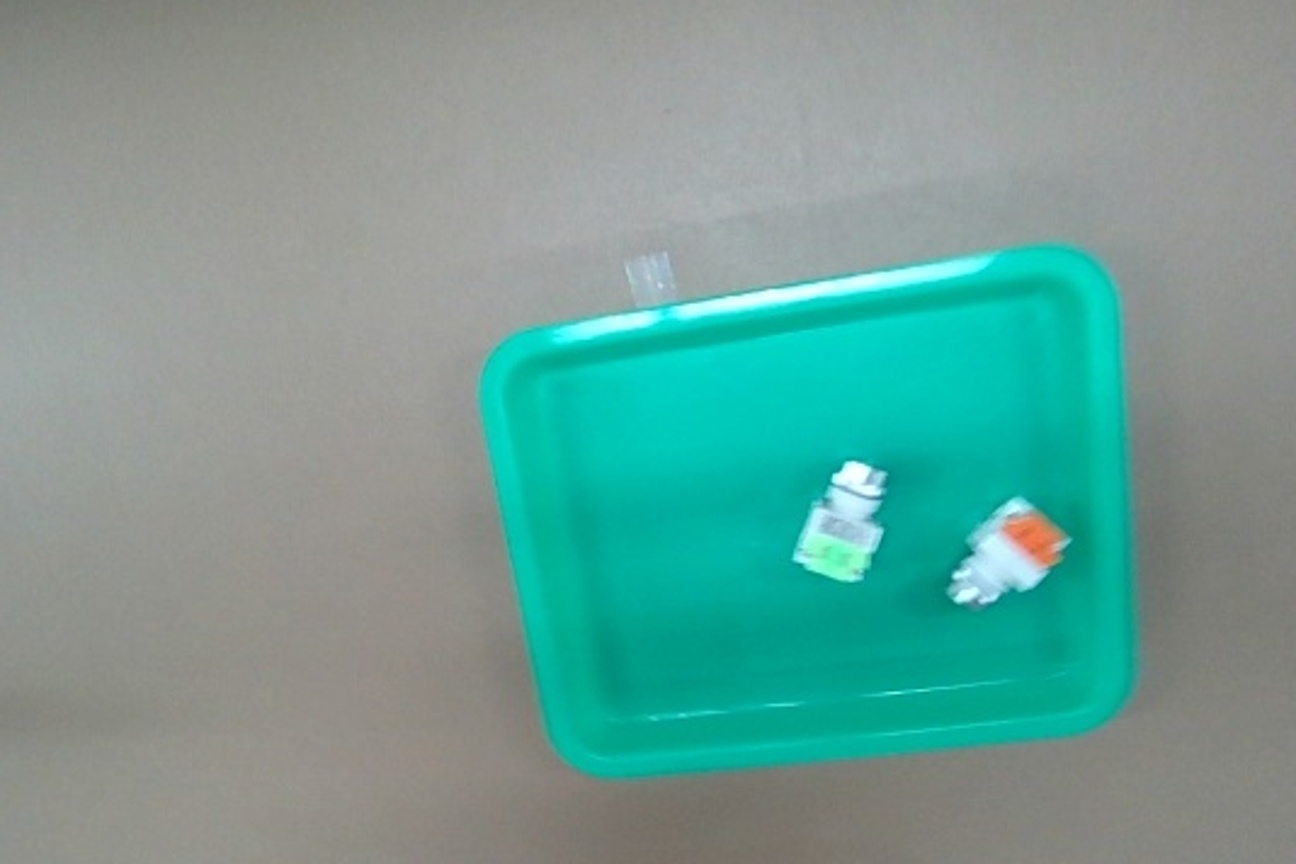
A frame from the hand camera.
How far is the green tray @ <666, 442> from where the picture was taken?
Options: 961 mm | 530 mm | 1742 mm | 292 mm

530 mm

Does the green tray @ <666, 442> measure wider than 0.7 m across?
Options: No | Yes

No

